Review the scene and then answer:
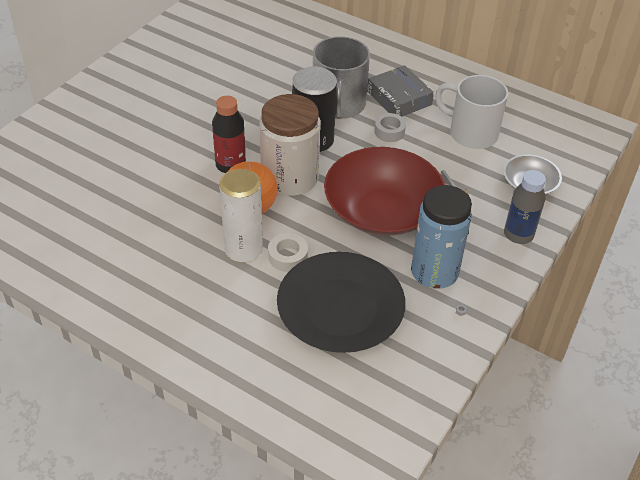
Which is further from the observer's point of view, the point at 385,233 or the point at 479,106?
the point at 479,106

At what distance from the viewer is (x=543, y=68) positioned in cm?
164.4

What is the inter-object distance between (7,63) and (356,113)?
1.82m

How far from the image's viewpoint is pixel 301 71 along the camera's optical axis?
1.32 meters

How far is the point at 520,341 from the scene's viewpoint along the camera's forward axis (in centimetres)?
216.9

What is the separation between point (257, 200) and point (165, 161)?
271mm

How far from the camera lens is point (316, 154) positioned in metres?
1.28

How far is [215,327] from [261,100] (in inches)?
18.45

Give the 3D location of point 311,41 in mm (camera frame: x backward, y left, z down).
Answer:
(-1584, 15, -354)

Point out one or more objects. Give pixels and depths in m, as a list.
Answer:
- mug (346, 79): 1.385 m
- bottle (526, 208): 1.213 m

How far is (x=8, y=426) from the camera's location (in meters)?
1.98

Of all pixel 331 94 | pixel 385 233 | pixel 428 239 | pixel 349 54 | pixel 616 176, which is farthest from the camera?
pixel 616 176

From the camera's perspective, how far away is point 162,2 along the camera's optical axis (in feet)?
7.92

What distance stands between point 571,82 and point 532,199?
51.4cm

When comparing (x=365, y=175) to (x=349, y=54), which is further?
(x=349, y=54)

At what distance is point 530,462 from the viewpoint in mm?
1953

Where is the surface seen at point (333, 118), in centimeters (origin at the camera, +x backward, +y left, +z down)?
(-135.2, -2.1, -18.5)

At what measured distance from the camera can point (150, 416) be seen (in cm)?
200.7
